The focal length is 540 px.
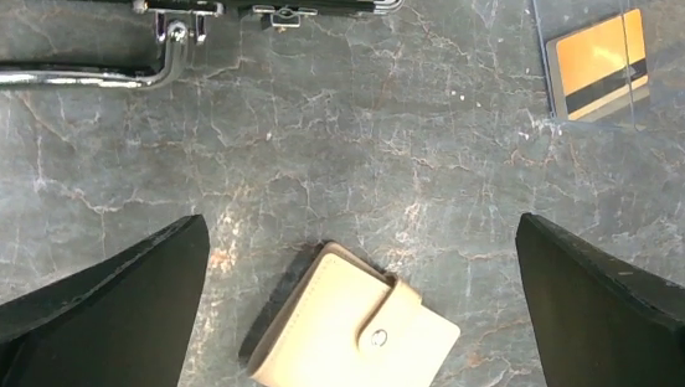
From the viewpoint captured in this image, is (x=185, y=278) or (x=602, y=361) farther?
(x=185, y=278)

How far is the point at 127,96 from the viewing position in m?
0.23

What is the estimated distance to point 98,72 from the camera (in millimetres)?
220

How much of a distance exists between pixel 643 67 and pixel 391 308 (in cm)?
25.4

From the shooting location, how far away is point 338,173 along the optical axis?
28.8cm

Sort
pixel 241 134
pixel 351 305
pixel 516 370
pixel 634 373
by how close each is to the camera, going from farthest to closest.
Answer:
pixel 516 370 > pixel 351 305 > pixel 241 134 > pixel 634 373

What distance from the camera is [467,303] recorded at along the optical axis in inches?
13.70

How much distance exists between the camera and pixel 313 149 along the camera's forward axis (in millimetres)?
279

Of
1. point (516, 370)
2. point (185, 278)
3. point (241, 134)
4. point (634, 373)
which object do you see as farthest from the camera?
point (516, 370)

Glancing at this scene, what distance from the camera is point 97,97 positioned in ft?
0.75

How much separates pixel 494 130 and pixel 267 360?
0.623 ft

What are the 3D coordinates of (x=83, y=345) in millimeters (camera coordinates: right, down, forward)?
(-40, 24, 87)

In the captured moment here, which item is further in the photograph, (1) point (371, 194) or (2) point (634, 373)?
(1) point (371, 194)

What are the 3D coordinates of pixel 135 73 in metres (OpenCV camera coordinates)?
(-0.086, -0.050, 0.227)

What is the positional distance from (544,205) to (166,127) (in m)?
0.25

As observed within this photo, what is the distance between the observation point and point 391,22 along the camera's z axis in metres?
0.28

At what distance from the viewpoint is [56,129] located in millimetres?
225

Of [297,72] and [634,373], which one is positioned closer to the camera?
[634,373]

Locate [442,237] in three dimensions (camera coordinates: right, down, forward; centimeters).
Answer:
(6.1, 2.7, 32.9)

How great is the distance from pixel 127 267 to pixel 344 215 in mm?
193

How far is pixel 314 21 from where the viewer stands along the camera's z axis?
26.6cm

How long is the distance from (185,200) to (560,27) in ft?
0.85

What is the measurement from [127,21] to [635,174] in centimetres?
37.1
